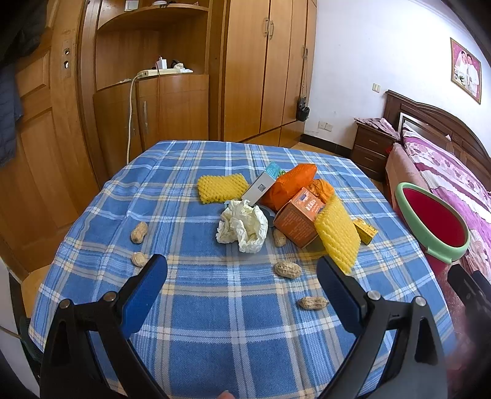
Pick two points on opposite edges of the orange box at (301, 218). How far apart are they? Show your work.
Actual span ≈ 6.1 cm
Opposite edges: (286, 236), (319, 199)
Apparent span = sqrt((319 - 286)^2 + (236 - 199)^2) = 50 px
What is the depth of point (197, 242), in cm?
21.8
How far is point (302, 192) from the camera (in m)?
0.218
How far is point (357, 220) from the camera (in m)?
0.243
